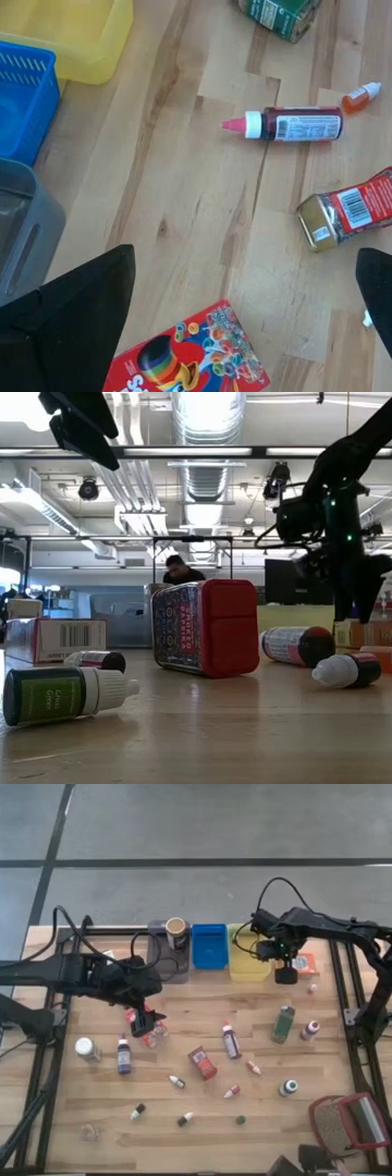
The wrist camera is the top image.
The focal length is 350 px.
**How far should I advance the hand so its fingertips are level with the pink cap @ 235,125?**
26.2 cm

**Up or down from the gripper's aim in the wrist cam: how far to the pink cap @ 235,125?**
0.4 cm up

